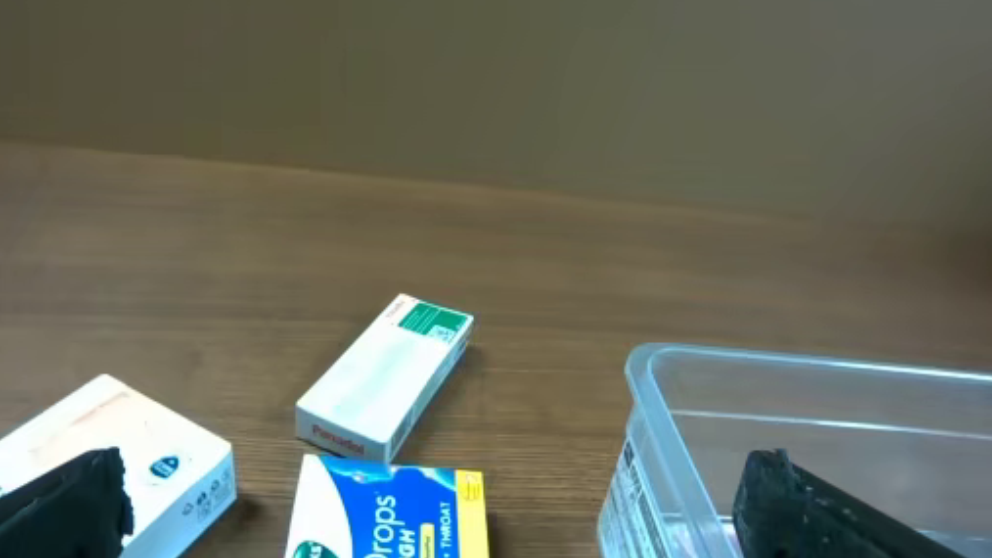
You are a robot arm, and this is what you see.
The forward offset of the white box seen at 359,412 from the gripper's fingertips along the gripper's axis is 17.0 cm.
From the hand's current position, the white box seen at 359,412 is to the left.
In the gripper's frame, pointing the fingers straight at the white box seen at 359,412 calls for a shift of 3.7 cm to the left and 12.8 cm down.
